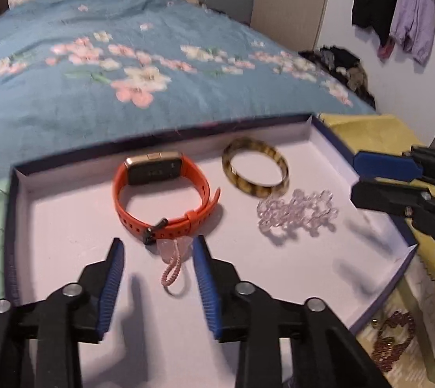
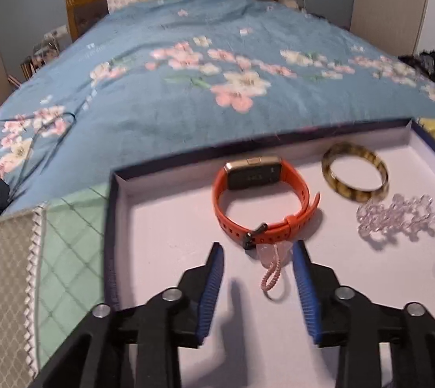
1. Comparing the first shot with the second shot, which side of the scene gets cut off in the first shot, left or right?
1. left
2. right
1
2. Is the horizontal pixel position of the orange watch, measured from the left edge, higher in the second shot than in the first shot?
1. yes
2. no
1
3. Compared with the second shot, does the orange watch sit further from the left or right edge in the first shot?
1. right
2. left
1
